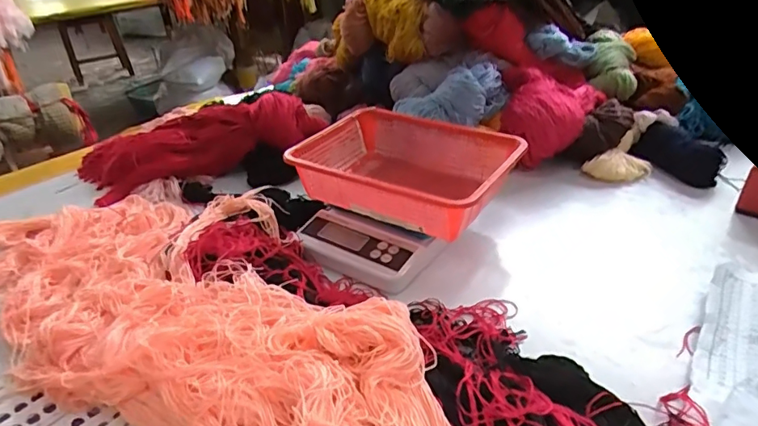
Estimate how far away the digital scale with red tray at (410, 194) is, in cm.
63.7
